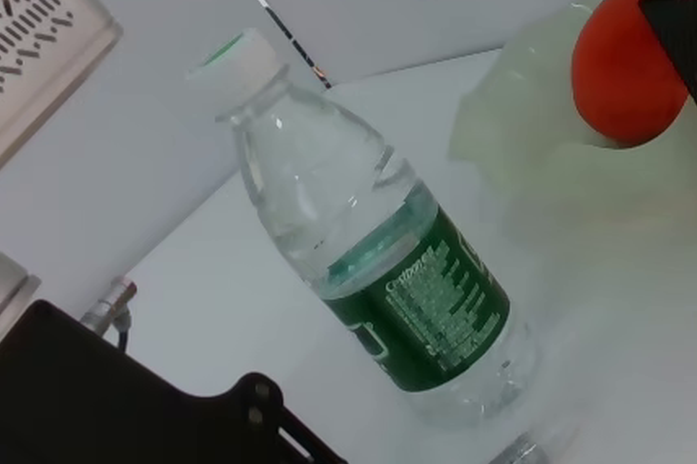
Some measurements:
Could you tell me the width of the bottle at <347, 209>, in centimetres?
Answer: 5.8 centimetres
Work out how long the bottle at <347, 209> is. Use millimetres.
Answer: 177 millimetres
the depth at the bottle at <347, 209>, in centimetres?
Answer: 35.8 centimetres
